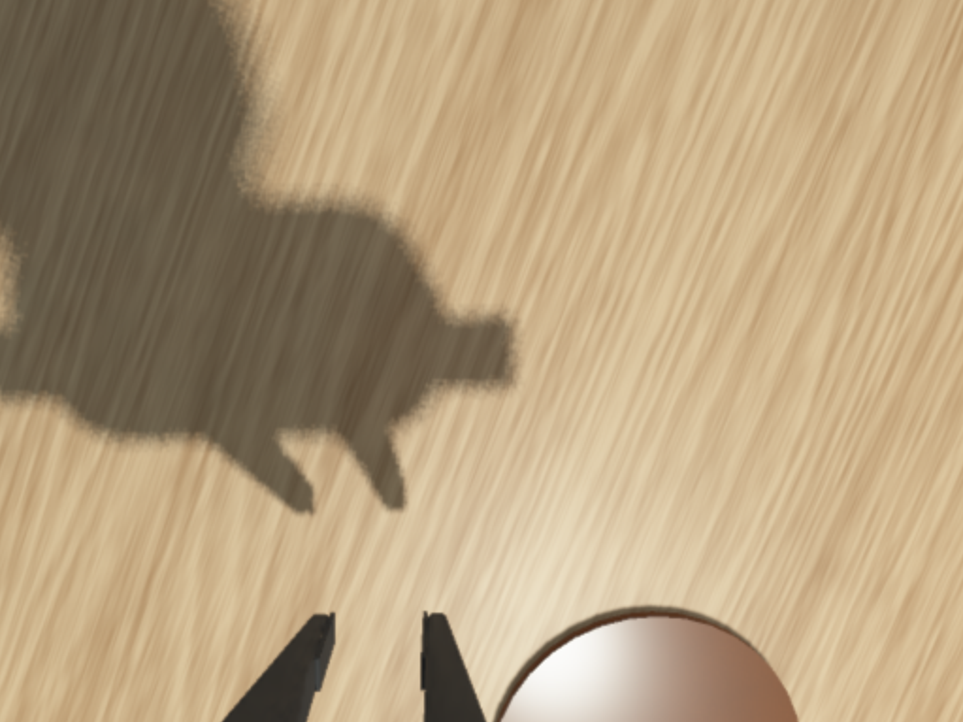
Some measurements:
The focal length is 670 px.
Pointing the fingers straight at the point at (815, 525) calls for a shift of 0.125 metres to the right and 0.008 metres up.
The straight-line distance between the gripper tips and the point at (228, 647) is 0.063 metres.
